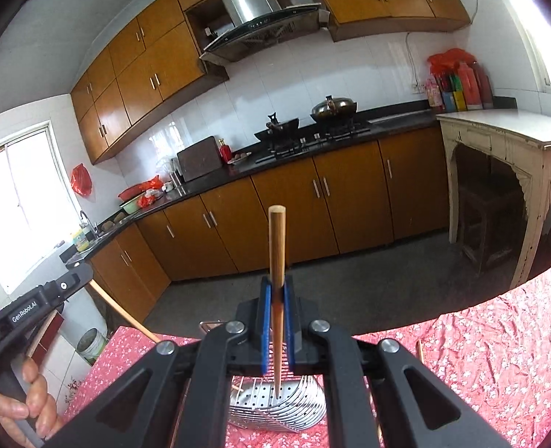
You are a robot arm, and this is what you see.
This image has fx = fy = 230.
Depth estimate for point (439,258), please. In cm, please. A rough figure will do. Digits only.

107

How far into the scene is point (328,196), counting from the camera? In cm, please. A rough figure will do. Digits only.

127

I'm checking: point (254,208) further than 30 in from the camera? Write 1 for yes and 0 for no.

1

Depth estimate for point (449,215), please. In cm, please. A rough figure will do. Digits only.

115

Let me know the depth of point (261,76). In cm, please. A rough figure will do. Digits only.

149

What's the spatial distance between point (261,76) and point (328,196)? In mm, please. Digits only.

1103

